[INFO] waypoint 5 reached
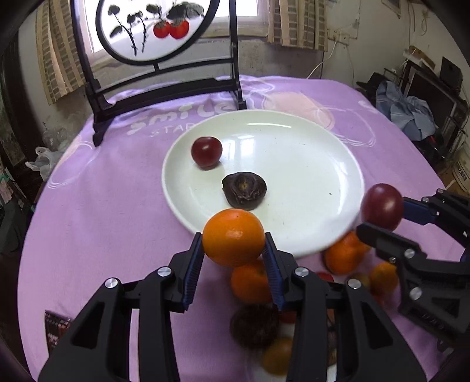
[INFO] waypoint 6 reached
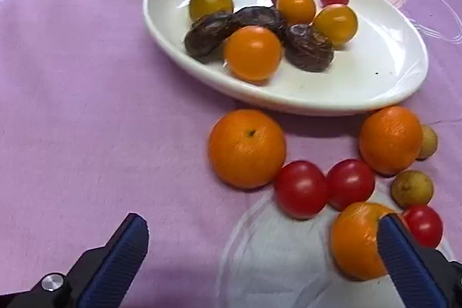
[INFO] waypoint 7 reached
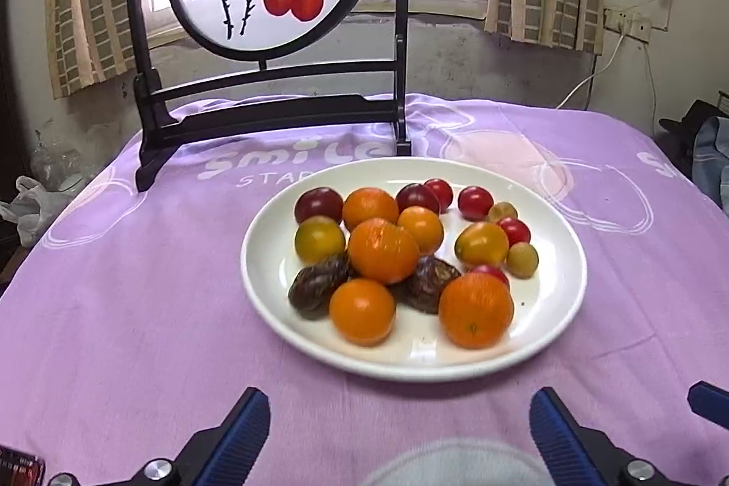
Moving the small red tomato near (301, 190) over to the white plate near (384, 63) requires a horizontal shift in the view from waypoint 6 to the right.
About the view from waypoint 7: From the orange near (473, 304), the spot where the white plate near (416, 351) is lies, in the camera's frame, 31 millimetres left, 29 millimetres down and 21 millimetres forward.
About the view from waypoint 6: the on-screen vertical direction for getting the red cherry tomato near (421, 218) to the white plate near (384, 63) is up
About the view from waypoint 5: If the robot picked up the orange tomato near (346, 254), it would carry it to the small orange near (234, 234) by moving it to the left in the frame.
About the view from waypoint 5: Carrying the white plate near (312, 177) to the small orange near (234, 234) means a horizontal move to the left in the frame.
